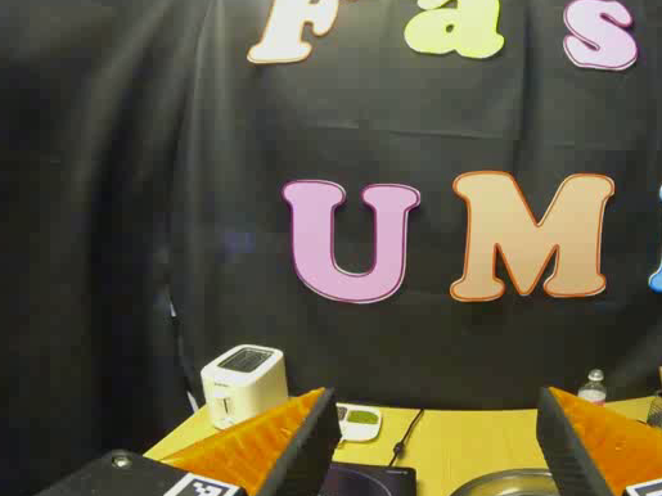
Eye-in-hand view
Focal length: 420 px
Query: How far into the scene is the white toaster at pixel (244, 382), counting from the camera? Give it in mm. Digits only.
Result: 727
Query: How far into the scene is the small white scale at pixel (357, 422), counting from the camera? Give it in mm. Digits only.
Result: 800
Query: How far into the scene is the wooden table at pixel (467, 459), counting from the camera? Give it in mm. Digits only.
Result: 654
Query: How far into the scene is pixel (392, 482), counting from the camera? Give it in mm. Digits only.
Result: 554
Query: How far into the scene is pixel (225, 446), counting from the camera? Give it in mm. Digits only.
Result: 109
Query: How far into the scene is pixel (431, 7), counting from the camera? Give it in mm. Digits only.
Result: 748
